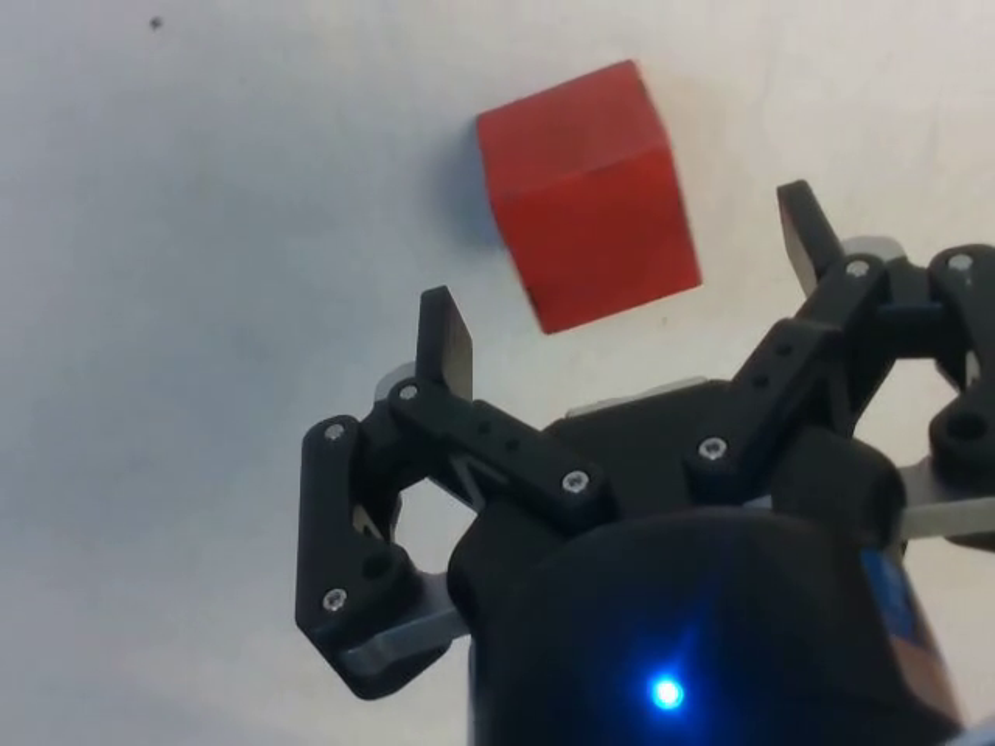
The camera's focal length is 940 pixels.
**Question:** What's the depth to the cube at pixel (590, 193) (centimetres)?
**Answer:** 24.6

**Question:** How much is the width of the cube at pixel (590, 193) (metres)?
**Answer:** 0.048

